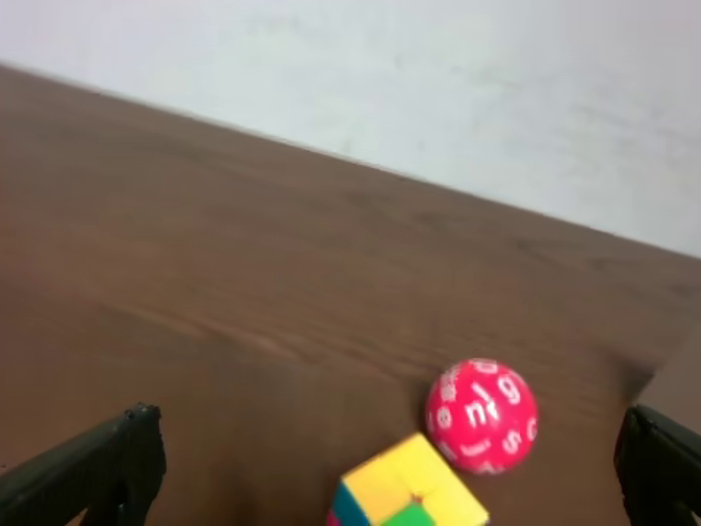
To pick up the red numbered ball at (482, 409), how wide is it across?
~61 millimetres.

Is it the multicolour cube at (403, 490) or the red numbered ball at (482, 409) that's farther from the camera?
The red numbered ball.

